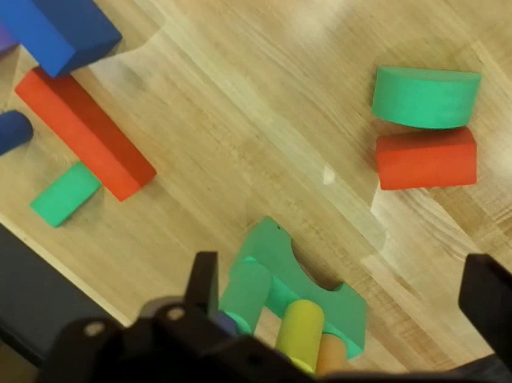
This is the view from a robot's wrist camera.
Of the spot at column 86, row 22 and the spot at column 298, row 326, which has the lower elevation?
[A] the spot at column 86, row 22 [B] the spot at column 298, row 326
A

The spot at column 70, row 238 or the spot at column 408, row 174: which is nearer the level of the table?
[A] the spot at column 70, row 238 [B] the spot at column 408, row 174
A

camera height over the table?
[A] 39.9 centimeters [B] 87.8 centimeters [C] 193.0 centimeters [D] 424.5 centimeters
A

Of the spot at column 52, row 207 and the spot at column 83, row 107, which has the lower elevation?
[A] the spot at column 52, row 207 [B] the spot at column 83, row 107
B

